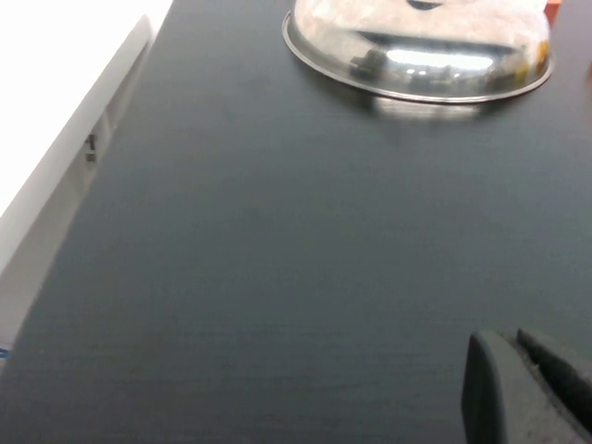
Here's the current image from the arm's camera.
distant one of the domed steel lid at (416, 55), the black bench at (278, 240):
The domed steel lid
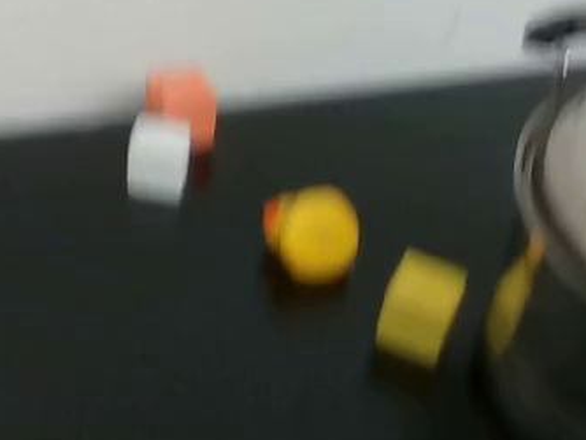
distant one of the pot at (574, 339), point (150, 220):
Point (150, 220)
